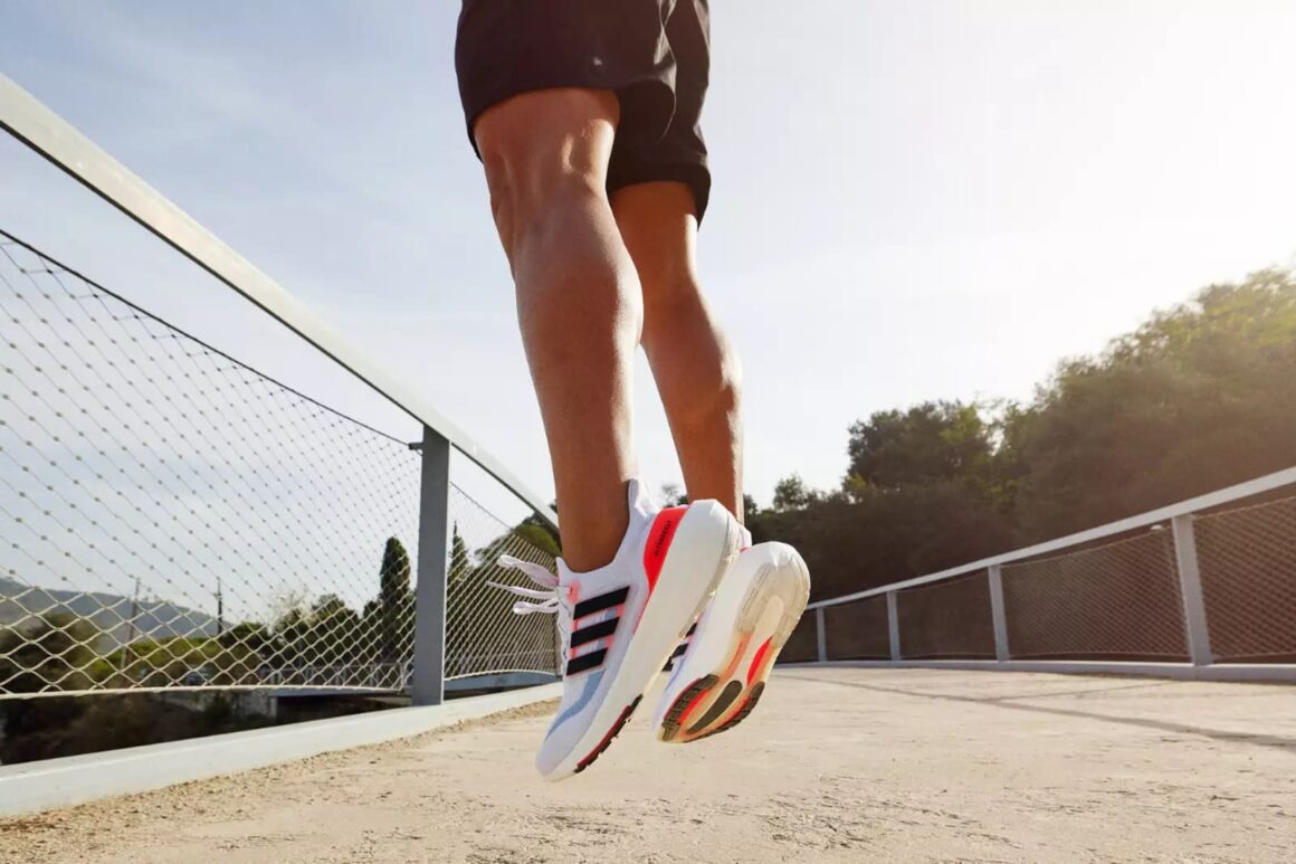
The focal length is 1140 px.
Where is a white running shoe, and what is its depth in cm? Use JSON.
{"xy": [626, 620], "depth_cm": 102.2}
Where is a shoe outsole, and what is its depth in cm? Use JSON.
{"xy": [669, 645], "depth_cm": 101.7}
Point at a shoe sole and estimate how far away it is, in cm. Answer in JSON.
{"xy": [660, 623], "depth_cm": 100.7}
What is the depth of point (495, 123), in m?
1.154
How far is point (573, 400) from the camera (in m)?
1.027
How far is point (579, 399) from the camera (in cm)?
102.5
